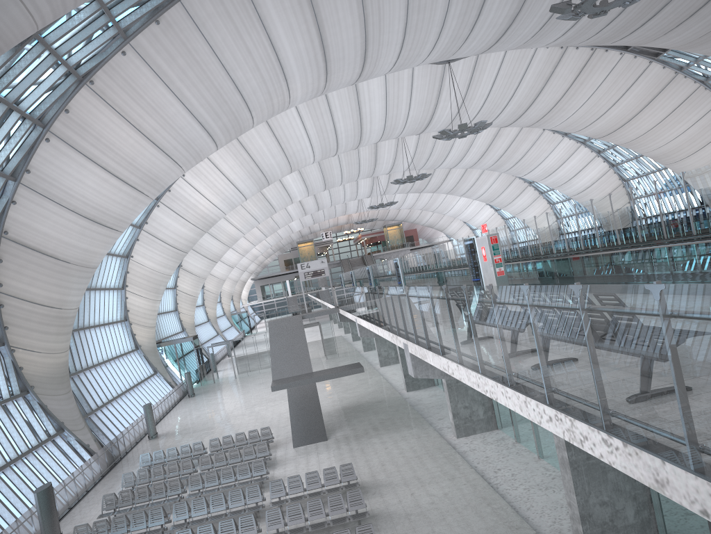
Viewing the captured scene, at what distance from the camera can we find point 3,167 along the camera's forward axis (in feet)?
72.8

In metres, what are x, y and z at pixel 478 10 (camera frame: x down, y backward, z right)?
(-11.72, -28.12, 5.63)

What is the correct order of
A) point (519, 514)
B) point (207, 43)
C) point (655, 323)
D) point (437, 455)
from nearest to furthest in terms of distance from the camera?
point (655, 323) → point (519, 514) → point (437, 455) → point (207, 43)

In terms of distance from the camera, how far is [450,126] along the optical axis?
5046 centimetres

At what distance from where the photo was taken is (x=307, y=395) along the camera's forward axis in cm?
2891

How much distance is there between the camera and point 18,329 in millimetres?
25829

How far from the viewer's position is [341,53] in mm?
27777

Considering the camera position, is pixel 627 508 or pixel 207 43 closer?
pixel 627 508

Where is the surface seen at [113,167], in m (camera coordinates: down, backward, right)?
(-4.14, -25.57, -10.05)

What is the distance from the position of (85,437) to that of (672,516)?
24.9m

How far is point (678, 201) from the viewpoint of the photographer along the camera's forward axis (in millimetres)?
12878

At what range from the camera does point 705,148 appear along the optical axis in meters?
48.9

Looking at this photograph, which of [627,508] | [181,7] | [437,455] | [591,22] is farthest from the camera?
[591,22]

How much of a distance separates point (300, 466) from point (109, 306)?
77.1 feet

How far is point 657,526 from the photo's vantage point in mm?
12441

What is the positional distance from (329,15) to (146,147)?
939 cm

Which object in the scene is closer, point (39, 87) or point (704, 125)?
point (39, 87)

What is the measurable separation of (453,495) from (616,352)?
1410cm

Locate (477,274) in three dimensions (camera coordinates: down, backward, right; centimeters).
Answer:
(22, -1850, 366)

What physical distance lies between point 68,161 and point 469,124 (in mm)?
34144

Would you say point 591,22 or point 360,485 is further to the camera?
point 591,22

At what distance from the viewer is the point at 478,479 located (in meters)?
17.6

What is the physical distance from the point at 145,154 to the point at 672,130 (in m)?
40.9
